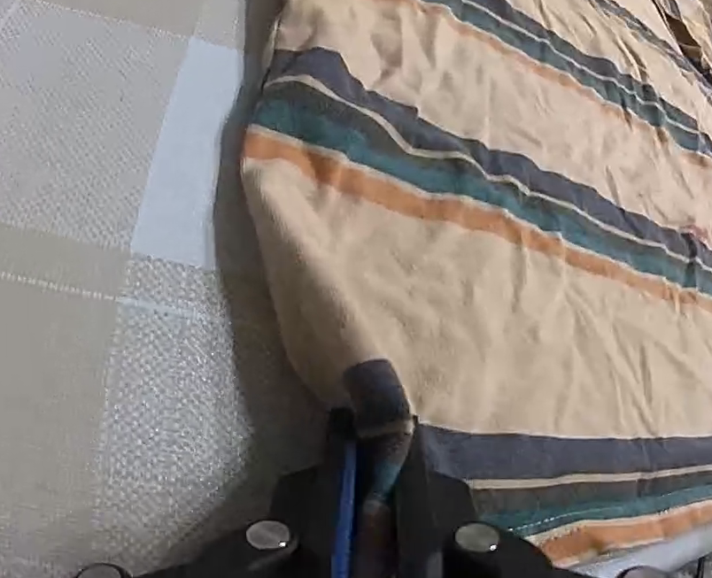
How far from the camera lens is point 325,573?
7.0cm

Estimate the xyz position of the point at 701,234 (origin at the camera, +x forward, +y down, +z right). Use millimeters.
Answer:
(286, -35, 212)

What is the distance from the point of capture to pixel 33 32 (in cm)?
14.4

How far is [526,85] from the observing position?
248 millimetres

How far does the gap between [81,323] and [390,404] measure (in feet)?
0.258

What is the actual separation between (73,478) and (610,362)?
0.195 m

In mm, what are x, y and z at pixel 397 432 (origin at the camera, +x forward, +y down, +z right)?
(112, 30, 9)

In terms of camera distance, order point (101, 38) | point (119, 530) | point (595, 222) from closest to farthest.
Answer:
point (119, 530), point (101, 38), point (595, 222)

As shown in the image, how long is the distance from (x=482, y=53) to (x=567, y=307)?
0.127 metres

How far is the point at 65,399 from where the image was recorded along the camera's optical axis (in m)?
0.116

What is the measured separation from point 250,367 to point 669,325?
0.205 m

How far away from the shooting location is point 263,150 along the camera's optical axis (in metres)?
0.160

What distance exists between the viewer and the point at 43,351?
0.385ft

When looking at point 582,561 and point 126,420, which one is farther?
point 582,561

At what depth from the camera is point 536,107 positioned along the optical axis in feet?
0.801

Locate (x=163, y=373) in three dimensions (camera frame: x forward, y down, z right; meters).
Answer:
(0.130, 0.021, -0.049)

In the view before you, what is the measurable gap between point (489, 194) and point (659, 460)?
135mm

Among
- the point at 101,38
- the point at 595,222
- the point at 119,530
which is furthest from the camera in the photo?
the point at 595,222

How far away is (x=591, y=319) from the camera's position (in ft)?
0.683

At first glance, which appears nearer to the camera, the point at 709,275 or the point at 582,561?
the point at 582,561

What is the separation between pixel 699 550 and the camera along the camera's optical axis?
20.4 cm

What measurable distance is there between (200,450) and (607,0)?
1.466 feet

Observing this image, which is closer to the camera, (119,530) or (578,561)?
(119,530)
